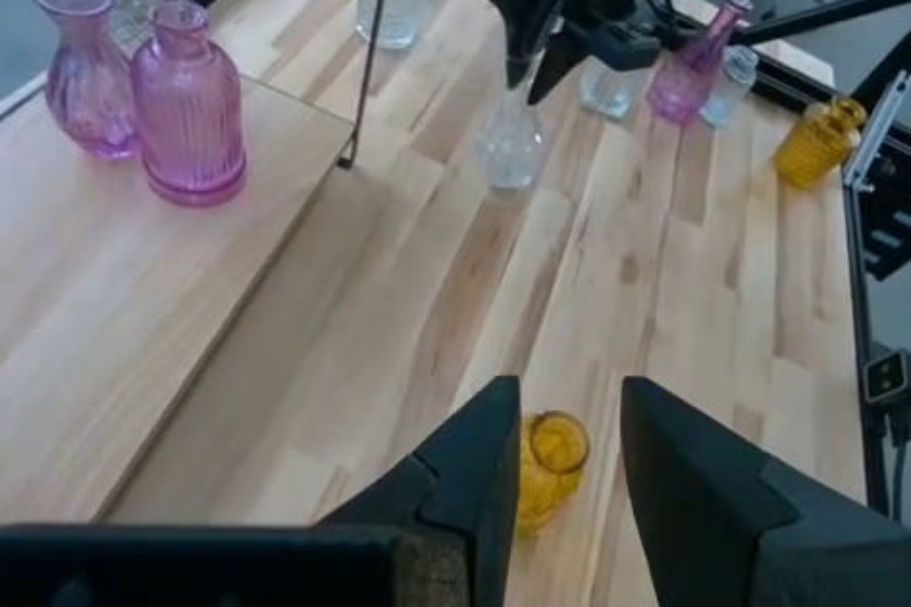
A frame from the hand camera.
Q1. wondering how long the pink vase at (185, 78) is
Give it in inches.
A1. ~5.0 in

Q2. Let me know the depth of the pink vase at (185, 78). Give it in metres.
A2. ~0.363 m

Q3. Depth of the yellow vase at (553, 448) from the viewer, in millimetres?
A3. ~345 mm

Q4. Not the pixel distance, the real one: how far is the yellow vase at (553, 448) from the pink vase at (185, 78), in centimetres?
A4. ~30.1 cm

